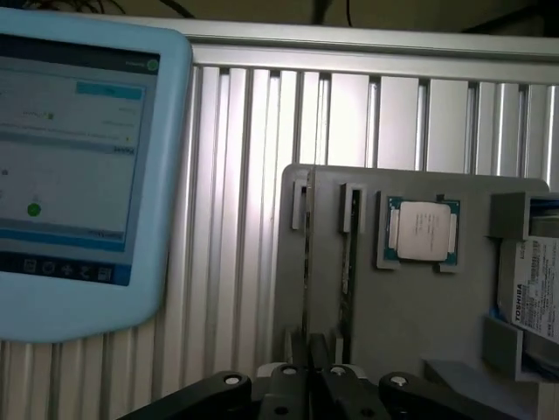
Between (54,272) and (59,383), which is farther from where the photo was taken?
(59,383)

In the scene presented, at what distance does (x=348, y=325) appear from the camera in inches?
9.80

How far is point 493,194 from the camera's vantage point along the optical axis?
10.25 inches

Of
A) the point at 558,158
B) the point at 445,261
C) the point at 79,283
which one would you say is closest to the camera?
the point at 79,283

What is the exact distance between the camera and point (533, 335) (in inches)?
8.57

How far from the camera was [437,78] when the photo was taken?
0.900ft

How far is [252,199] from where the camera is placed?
272 mm

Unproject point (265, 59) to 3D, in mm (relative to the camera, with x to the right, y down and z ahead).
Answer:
(-11, -124, 273)

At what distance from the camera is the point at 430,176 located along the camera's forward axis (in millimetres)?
264

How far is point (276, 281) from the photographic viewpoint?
264 mm

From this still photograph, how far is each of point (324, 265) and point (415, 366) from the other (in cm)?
10.4

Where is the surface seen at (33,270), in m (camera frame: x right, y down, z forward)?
(-0.169, 0.039, 0.234)

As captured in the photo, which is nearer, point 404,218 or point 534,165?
point 404,218

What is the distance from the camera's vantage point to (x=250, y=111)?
27.4 centimetres

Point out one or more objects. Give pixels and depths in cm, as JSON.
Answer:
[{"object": "hard drive", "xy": [538, 290], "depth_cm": 21.5}, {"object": "ribbed aluminium table", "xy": [244, 220], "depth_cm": 27.2}, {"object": "grey holder tray", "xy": [420, 324], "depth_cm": 26.2}, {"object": "ram", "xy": [307, 262], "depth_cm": 26.0}, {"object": "light-blue touch pendant", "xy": [79, 165], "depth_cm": 24.0}, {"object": "processor", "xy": [422, 230], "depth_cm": 24.9}]

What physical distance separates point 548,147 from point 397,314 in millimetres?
181

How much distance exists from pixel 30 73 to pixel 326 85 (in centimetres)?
21.7

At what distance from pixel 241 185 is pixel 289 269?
0.076 metres
